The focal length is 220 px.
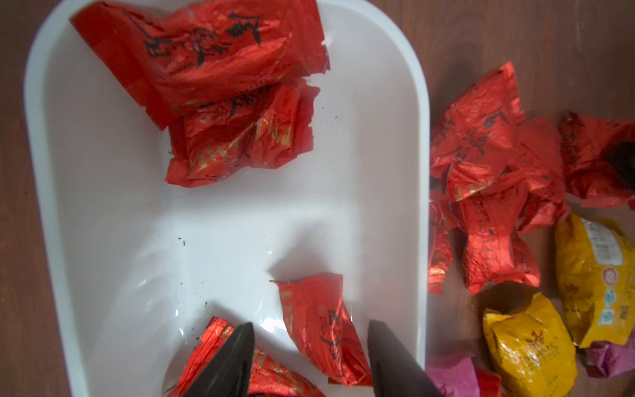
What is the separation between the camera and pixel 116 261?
0.111 meters

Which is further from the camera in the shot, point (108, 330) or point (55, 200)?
point (108, 330)

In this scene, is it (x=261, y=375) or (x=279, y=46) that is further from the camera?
(x=261, y=375)

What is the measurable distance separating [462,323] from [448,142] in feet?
0.520

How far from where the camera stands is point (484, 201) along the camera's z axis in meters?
0.175

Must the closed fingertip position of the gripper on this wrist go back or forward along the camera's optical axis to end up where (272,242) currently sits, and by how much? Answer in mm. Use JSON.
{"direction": "forward", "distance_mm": 72}

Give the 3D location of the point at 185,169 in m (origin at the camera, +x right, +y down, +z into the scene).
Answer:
(-0.073, -0.017, 0.125)

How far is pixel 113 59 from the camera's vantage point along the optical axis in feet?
0.338

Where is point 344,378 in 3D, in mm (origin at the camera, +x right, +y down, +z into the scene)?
(21, 114, 151)

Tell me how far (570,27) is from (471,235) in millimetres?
199

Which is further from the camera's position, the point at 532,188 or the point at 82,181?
the point at 532,188

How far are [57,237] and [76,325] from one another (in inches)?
1.35

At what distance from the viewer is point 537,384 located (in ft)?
0.613

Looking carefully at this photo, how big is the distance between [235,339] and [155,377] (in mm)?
110

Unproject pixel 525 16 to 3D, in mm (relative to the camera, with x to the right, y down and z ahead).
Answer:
(178, -146, 187)

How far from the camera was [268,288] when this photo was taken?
0.557 ft

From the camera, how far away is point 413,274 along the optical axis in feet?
0.401

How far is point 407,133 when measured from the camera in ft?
0.374

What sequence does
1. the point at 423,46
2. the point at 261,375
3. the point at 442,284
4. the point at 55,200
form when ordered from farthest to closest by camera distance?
the point at 442,284 → the point at 423,46 → the point at 261,375 → the point at 55,200

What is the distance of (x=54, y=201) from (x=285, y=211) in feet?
0.371

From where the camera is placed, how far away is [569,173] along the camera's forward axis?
0.623 ft

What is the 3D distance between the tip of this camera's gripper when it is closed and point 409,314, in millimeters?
64

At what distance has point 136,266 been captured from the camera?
0.125 metres

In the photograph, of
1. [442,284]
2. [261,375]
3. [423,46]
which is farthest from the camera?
[442,284]

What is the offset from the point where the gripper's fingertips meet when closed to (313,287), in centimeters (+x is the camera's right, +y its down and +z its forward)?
(-0.1, 0.5, 5.5)

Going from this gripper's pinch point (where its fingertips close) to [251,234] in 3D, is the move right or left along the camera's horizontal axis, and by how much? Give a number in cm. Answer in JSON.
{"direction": "left", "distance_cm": 4.6}

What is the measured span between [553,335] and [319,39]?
0.912 ft
